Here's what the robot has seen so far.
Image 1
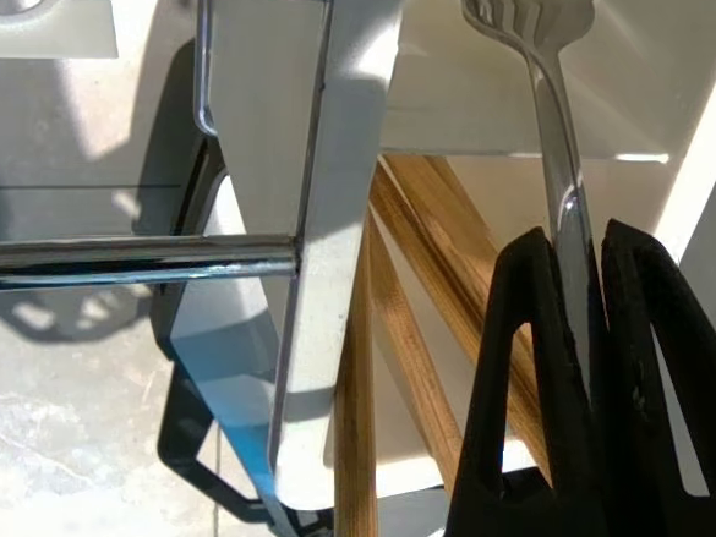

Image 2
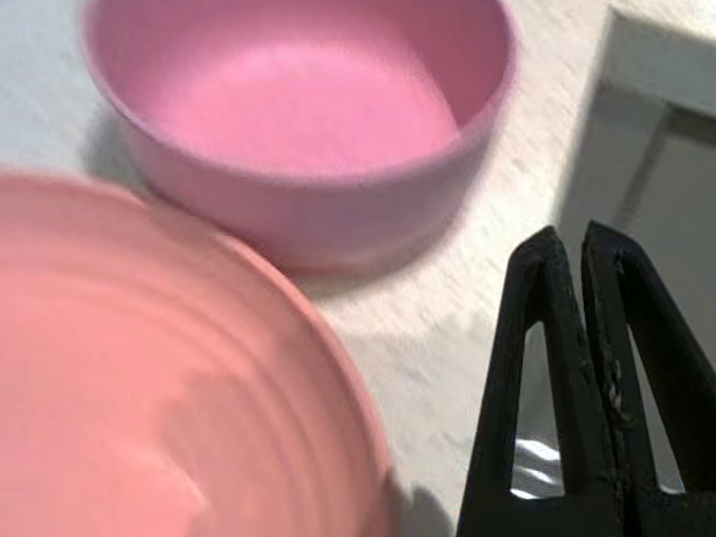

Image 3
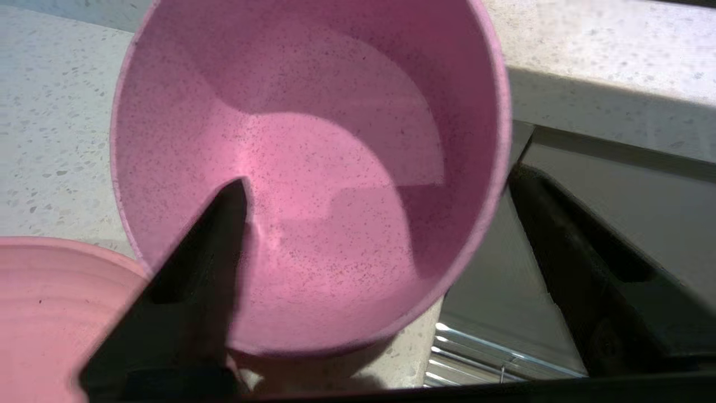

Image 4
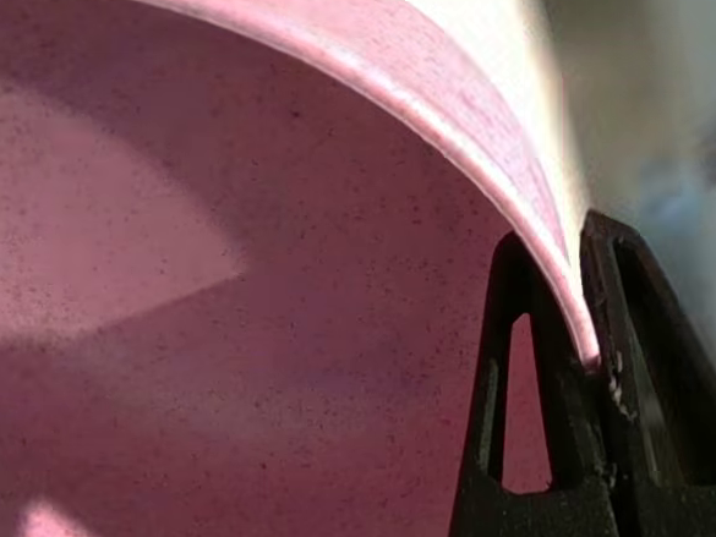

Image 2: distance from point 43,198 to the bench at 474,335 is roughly 122 mm
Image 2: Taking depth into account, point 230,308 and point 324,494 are 57 mm apart.
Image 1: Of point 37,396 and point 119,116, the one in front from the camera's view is point 119,116.
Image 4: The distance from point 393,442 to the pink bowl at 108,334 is 67 mm.
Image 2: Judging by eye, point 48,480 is 219 mm from the camera.
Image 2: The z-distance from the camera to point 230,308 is 227 mm.
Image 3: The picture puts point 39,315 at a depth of 132 mm.
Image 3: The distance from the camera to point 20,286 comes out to 130 mm.
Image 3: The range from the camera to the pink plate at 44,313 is 132 mm.
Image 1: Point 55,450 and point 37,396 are 80 mm apart.
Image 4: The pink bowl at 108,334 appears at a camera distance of 188 mm.
